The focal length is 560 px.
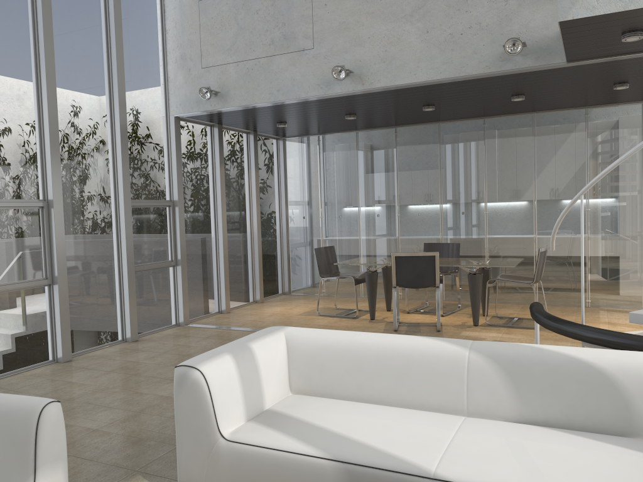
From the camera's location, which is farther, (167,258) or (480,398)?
(167,258)

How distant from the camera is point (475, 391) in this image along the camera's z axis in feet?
9.10

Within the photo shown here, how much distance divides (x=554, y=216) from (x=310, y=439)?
624cm

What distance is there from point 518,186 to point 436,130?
4.84 feet

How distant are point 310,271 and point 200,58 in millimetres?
4017

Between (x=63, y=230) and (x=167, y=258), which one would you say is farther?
(x=167, y=258)

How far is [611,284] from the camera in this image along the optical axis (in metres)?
7.45

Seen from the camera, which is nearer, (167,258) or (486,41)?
(486,41)

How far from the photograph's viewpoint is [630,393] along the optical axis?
2.48 metres

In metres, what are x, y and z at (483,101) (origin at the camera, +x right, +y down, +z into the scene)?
(1.98, -1.70, 6.78)

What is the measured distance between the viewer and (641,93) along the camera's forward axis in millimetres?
6601

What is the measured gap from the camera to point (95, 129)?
19.9ft

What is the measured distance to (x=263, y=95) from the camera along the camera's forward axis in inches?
254

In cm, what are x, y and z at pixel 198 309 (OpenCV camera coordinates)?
(-169, 93, 762)

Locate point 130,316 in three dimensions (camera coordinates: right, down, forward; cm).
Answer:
(-218, 86, 636)

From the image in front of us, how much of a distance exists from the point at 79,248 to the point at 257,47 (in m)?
3.00

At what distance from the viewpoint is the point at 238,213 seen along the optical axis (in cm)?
851

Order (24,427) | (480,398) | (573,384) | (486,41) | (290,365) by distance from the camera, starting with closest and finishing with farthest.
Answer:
(24,427), (573,384), (480,398), (290,365), (486,41)

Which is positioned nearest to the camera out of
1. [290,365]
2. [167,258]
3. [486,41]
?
[290,365]

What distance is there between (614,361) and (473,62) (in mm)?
3642

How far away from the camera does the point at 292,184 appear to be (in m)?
9.50

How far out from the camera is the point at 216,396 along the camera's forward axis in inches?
105

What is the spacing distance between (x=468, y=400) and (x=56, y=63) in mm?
5146
